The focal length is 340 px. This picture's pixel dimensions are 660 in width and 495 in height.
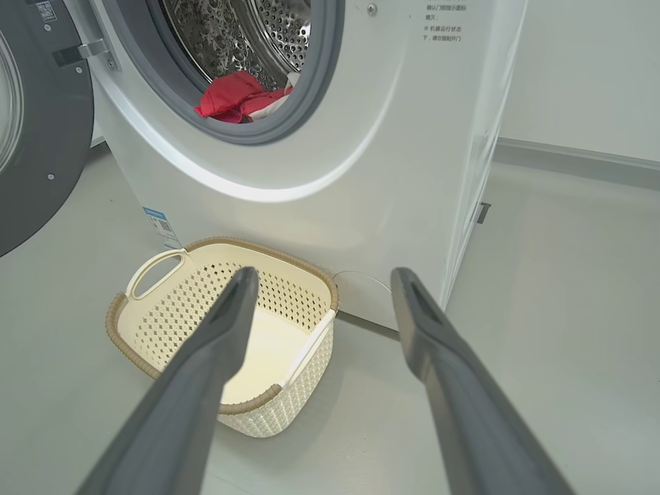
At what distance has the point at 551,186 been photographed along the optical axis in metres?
0.844

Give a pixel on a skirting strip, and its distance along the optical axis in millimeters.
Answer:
[617, 160], 798 millimeters

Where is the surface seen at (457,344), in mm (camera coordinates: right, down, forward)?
(29, 22, 79)

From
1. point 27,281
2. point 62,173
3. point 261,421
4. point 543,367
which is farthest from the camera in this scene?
point 27,281

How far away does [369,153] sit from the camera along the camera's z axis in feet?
1.146

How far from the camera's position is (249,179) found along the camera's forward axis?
48.1 cm

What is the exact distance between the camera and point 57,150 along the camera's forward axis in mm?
424

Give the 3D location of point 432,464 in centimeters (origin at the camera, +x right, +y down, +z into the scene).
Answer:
(12.5, 26.4, 41.6)

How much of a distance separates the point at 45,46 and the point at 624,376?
0.879 metres

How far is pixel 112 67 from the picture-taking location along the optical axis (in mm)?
453

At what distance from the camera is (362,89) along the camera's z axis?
32.9cm

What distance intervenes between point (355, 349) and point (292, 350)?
3.94 inches

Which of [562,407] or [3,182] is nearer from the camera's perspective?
[3,182]

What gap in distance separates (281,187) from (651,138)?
81.3 cm

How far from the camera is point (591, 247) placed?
686 mm

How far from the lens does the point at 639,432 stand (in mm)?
430

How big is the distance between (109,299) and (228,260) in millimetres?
293

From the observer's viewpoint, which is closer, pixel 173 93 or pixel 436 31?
pixel 436 31

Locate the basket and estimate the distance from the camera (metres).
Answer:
(159,329), 0.508 metres

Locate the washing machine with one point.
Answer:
(394, 135)
